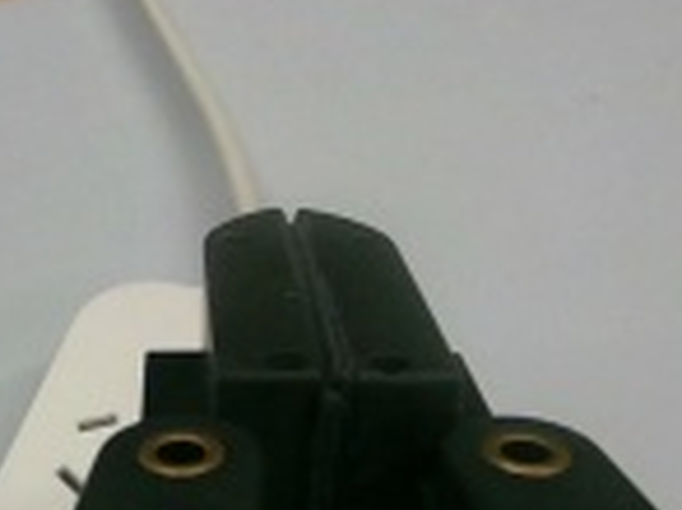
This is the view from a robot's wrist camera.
1. Distance, the spot at (x=521, y=201) to the strip @ (x=104, y=382)?
approximately 14.2 centimetres
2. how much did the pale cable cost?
i can't tell the cable's price from a photo.
3. From where the camera is, is the spot at (x=563, y=401) the more distant one compared to the spot at (x=327, y=183)?
no
4. Can you tell me which is farther away, the spot at (x=419, y=81) or the strip @ (x=104, y=382)?
the spot at (x=419, y=81)
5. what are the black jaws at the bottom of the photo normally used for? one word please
gripping
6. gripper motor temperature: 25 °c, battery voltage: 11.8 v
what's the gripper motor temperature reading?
25 °c
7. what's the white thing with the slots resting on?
it's resting on a plain, light grey surface.
8. Could you estimate how much farther the spot at (x=90, y=410) is from the camera than the spot at (x=378, y=363)?
approximately 11.0 centimetres
